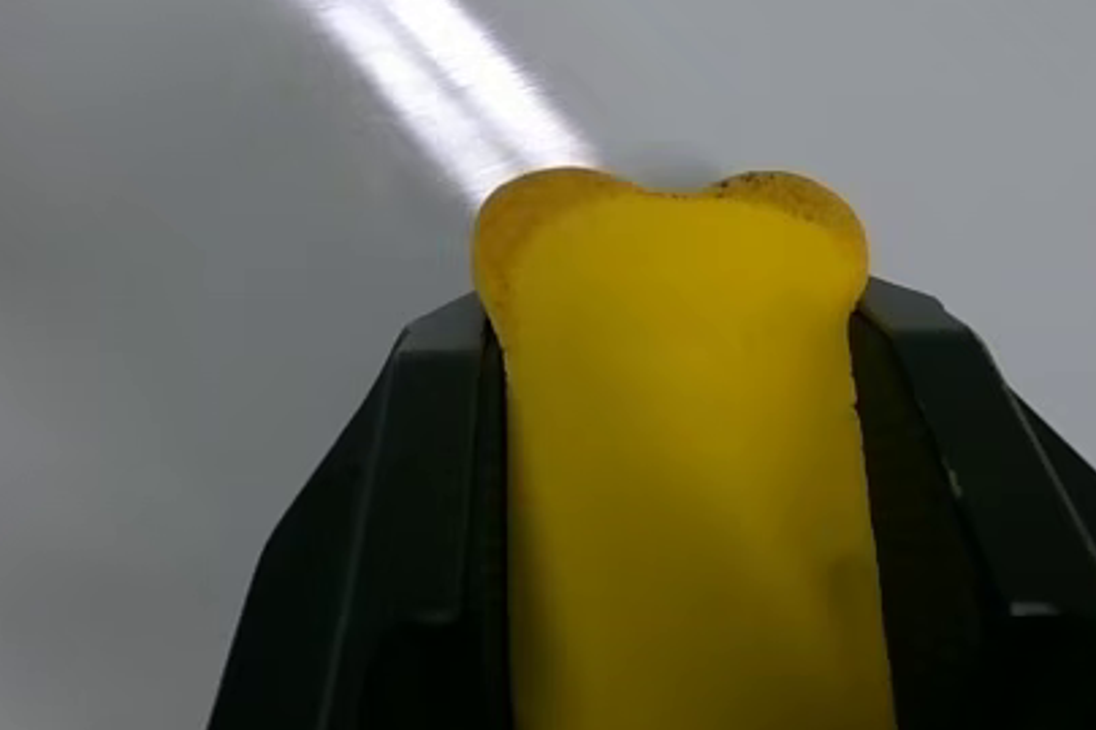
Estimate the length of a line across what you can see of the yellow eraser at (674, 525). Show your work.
Physical span ≈ 2.6 cm
Endpoints: (511, 535), (868, 514)
Apparent span = √((868 − 511)² + (535 − 514)²) = 358 px
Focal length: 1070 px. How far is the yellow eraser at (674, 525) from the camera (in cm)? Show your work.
Depth = focal length × physical span / apparent span = 1070 × 2.6 / 358 = 7.8 cm
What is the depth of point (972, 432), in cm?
7.1
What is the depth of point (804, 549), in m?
0.072
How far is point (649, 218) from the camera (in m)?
0.082
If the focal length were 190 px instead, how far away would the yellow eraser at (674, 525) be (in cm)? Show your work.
Depth = focal length × physical span / apparent span = 190 × 2.6 / 358 = 1.4 cm
